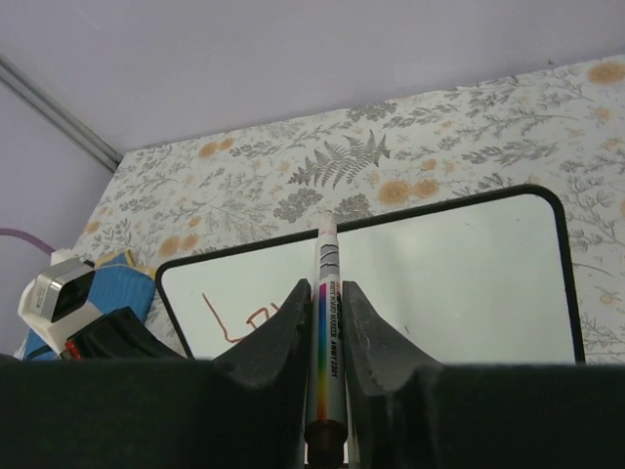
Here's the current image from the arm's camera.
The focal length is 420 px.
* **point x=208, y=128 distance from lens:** 79.2 centimeters
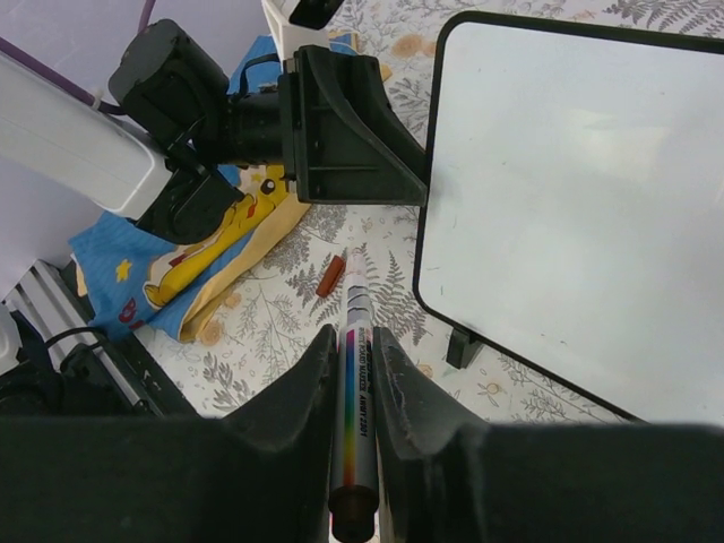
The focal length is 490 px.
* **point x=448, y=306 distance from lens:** 36.7 centimeters
